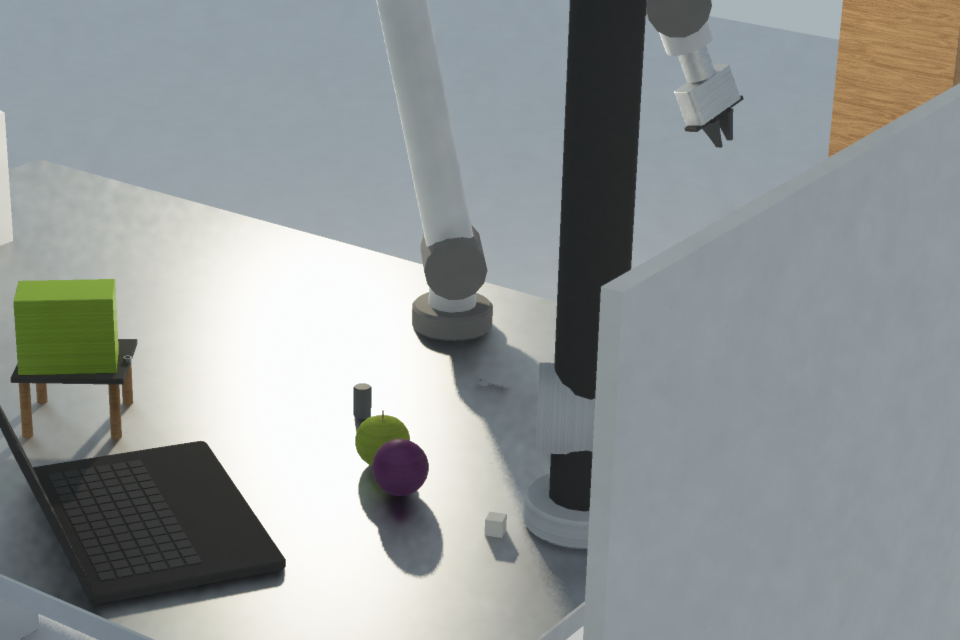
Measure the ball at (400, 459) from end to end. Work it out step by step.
Actual size ≈ 6.5 cm
Edges: (400, 439), (400, 495)
Apparent size = 495 - 439 = 56 px
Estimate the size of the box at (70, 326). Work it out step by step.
Actual size ≈ 12.0 cm
Edges: (15, 328), (116, 325)
Apparent size = sqrt((116 - 15)^2 + (328 - 325)^2) = 101 px
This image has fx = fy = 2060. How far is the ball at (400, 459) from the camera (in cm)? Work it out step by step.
Distance = focal length * actual size / apparent size = 2060 * 6.5 / 56 = 239.1 cm
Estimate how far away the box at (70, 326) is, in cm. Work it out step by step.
Distance = focal length * actual size / apparent size = 2060 * 12.0 / 101 = 244.8 cm
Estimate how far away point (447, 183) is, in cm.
277.1
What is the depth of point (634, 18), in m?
2.101
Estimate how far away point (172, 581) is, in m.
2.195
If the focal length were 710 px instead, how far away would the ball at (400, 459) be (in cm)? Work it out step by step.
Distance = focal length * actual size / apparent size = 710 * 6.5 / 56 = 82.4 cm
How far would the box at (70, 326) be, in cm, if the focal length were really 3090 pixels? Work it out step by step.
Distance = focal length * actual size / apparent size = 3090 * 12.0 / 101 = 367.1 cm
